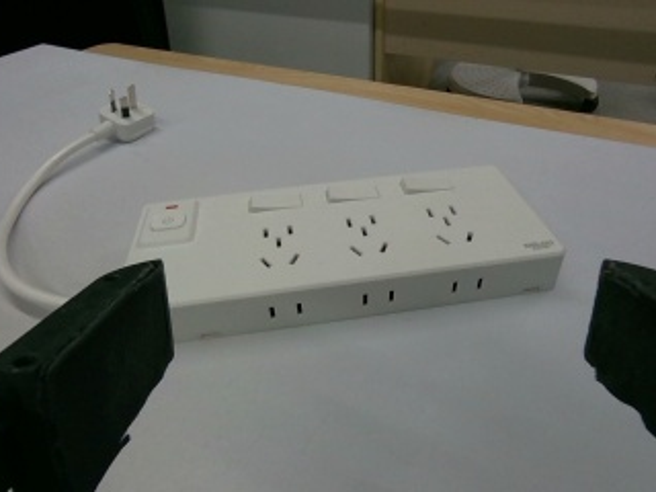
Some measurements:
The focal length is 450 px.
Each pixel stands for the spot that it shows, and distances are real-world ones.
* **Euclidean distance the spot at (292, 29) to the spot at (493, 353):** 1597 mm
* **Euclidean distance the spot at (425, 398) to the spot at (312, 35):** 1572 mm
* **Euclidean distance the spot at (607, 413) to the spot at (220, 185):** 258 mm
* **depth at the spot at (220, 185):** 315 mm
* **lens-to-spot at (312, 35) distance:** 1536 mm
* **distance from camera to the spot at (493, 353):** 195 mm
